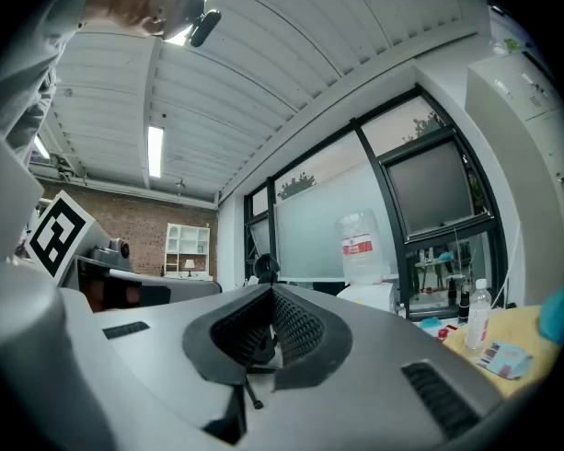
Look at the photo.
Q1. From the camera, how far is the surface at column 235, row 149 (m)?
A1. approximately 2.066 m

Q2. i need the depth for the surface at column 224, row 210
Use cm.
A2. approximately 330.0 cm

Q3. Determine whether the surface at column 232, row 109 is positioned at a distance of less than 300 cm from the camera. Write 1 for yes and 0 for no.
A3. 1

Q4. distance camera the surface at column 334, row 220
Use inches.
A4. approximately 61.9 in

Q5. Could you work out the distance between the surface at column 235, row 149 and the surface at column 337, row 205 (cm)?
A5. approximately 184.2 cm

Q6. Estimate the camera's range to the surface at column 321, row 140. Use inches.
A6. approximately 68.0 in

